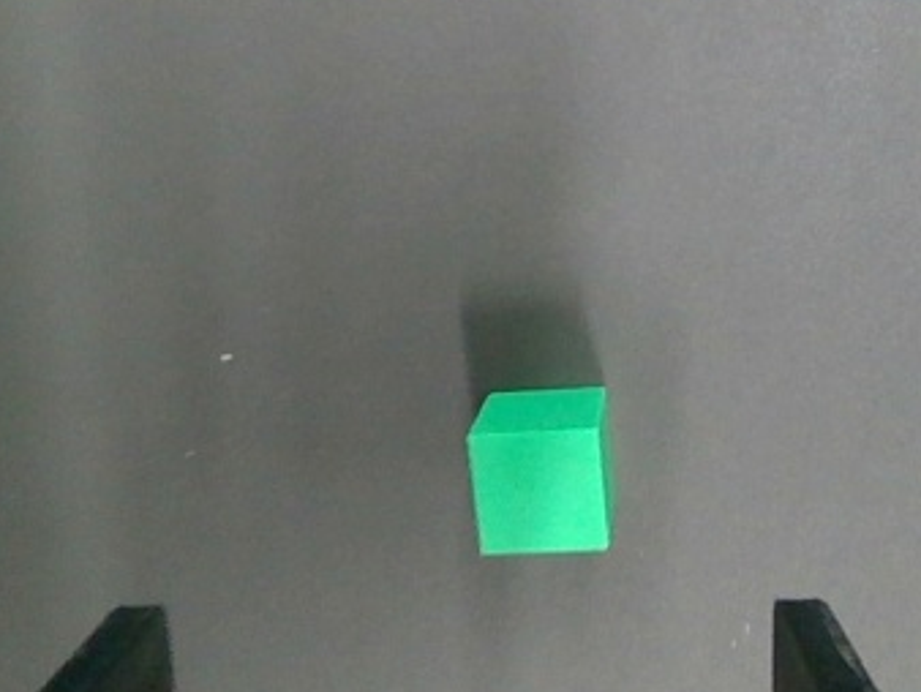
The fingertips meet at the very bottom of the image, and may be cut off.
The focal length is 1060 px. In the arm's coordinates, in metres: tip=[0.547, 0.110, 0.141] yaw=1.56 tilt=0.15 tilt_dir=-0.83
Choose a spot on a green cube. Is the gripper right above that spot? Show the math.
Green cube: at (538, 442)
Spot straight below the gripper: (552, 426)
Gap right in the picture ≈ -0.004 m
Gap up in the picture ≈ -0.004 m
Picture right, in the arm's axes = (cos(yaw), sin(yaw)) = (cos(1.56), sin(1.56)) = (0.011, 1.000)
Picture up, in the arm's axes = (-sin(yaw), cos(yaw)) = (-1.000, 0.011)
Move = gap right * picture right + gap up * picture up = -0.004 * (0.011, 1.000) + (-0.004) * (-1.000, 0.011) = (0.004, -0.004) m
Goal = tip + move = (0.547, 0.110) + (0.004, -0.004) = (0.551, 0.106) m
Length of the move = sqrt(0.004^2 + (-0.004)^2) = 0.006 m
Lined up (within 0.02 m)? 0.006 < 0.02, so yes
